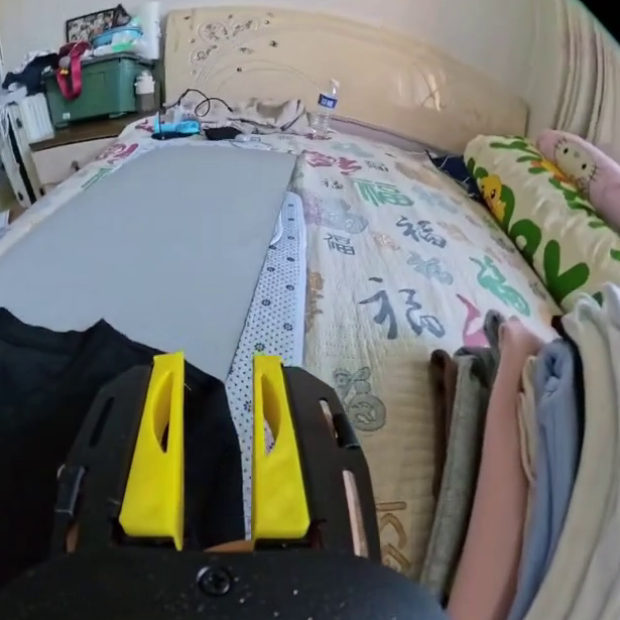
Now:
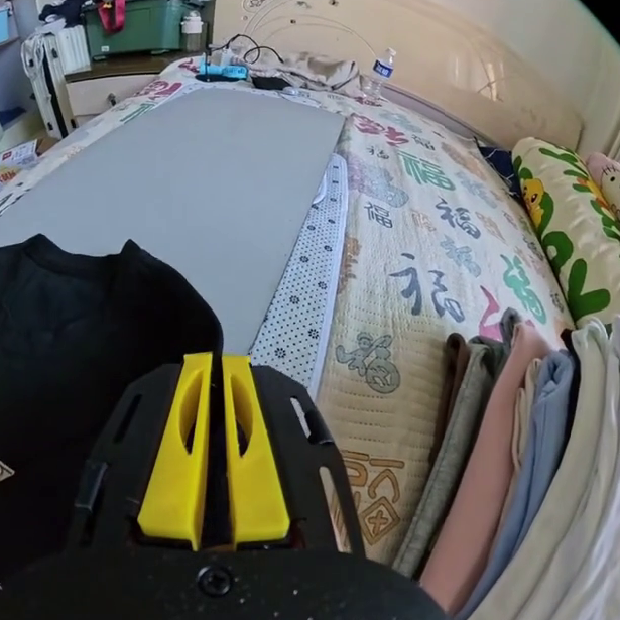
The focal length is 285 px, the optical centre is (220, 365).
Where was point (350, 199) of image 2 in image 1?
[308, 234]
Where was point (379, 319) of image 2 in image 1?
[354, 351]
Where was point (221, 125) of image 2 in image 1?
[176, 181]
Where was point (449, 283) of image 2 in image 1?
[422, 299]
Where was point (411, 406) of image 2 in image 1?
[403, 439]
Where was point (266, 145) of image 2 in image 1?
[221, 194]
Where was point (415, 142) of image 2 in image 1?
[368, 167]
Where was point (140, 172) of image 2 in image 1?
[98, 236]
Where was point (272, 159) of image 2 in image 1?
[227, 207]
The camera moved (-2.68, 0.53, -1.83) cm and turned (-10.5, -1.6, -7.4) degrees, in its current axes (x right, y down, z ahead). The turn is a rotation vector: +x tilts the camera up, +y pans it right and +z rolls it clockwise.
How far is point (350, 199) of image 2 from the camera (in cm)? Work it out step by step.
Match in image 1: (308, 234)
Lens distortion: too large to triangulate
Depth by eye ≈ 40.4 cm
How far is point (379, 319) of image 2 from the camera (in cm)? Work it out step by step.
Match in image 1: (354, 351)
Lens distortion: too large to triangulate
Depth by eye ≈ 30.1 cm
